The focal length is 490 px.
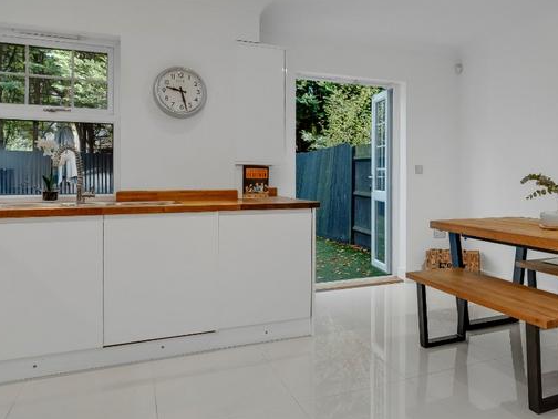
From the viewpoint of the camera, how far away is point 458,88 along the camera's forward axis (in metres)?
5.14

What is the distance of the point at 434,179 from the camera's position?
16.8 feet

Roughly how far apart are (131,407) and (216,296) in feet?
2.74

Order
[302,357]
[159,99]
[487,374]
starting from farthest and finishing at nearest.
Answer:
[159,99] → [302,357] → [487,374]

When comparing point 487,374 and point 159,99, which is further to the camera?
point 159,99

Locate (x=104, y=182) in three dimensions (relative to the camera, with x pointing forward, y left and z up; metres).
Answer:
(3.84, 1.19, 0.21)

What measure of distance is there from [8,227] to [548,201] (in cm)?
384

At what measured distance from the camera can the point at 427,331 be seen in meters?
3.20

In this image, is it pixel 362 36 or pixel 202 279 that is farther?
pixel 362 36

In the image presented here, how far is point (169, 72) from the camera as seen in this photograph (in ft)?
12.1

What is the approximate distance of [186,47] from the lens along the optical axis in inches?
147

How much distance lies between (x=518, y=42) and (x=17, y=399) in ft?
14.9

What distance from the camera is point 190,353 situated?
3.26m

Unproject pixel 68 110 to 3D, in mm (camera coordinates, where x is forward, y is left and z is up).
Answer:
(3730, 1399, 697)

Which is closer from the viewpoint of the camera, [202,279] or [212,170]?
[202,279]

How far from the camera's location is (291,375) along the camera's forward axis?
2801mm

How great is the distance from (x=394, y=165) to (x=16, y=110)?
3.38 meters

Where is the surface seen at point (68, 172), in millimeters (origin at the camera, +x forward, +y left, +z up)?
(3702, 1380, 265)

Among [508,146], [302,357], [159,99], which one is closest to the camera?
[302,357]

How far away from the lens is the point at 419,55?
198 inches

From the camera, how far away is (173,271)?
10.4ft

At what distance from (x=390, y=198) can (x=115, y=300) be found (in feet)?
10.4

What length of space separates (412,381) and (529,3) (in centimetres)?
313
